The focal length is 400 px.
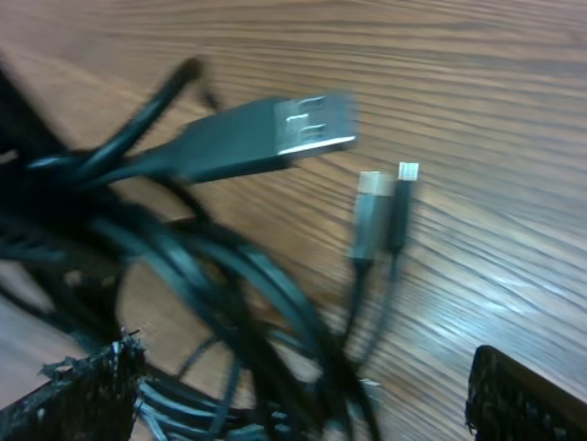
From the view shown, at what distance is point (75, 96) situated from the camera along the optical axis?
0.369m

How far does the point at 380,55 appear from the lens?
0.893 ft

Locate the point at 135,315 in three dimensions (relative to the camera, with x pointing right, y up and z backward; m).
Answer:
(-0.106, -0.063, -0.269)

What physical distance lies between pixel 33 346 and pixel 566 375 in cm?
33.2

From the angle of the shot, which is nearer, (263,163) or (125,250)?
(263,163)

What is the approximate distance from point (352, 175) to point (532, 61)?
129mm

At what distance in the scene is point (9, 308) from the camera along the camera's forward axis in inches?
12.18

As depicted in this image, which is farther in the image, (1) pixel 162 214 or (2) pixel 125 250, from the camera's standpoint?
(1) pixel 162 214

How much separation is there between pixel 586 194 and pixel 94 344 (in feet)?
0.788

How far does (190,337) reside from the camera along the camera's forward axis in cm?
25.1

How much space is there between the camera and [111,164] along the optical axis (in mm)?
97

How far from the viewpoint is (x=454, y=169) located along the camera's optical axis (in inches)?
9.00

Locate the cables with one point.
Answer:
[240,308]

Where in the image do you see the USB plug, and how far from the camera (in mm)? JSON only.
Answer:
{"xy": [275, 129], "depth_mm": 78}

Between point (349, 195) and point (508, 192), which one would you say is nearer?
point (508, 192)

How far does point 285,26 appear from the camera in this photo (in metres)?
0.311

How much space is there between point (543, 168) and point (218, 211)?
0.201 meters

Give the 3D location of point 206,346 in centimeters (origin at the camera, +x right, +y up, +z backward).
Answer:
(-5.3, -7.7, -24.5)

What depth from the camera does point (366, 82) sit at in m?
0.269
